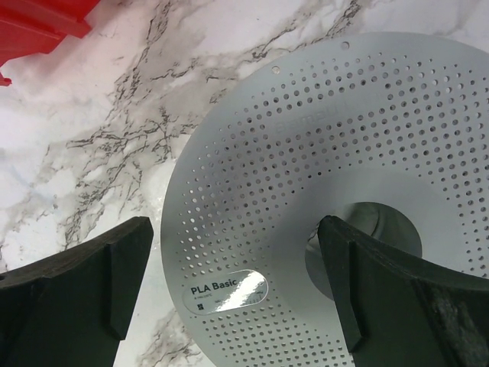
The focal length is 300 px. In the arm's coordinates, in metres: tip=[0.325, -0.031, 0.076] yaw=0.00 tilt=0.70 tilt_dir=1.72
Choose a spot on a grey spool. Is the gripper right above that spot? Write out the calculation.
Grey spool: pixel (306, 138)
Spot straight below the gripper: (234, 224)
Offset right in the image ≈ 0.033 m
Offset up in the image ≈ 0.042 m
Image right, in the arm's axes = (cos(yaw), sin(yaw)) = (cos(0.00), sin(0.00)) = (1.000, 0.000)
Image up, in the arm's axes = (-sin(yaw), cos(yaw)) = (0.000, 1.000)
Move = offset right * image right + offset up * image up = 0.033 * (1.000, 0.000) + 0.042 * (0.000, 1.000) = (0.033, 0.042) m
New position = tip + move = (0.325, -0.031) + (0.033, 0.042) = (0.358, 0.011) m
Length of the move = sqrt(0.033^2 + 0.042^2) = 0.053 m
Lined up (within 0.02 m)? 0.053 >= 0.02, so no
